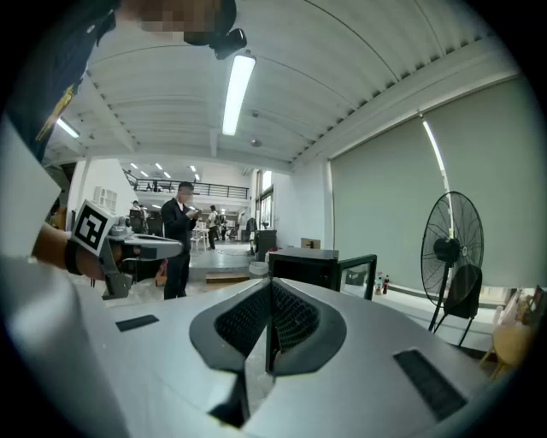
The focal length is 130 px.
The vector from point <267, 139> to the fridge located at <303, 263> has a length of 2.45 m.
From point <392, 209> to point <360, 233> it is 0.59 m.
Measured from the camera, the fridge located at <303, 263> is 0.70 m away.
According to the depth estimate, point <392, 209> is 1.29 m from the camera.
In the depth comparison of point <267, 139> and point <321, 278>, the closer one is point <321, 278>.
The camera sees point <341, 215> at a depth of 2.09 m.
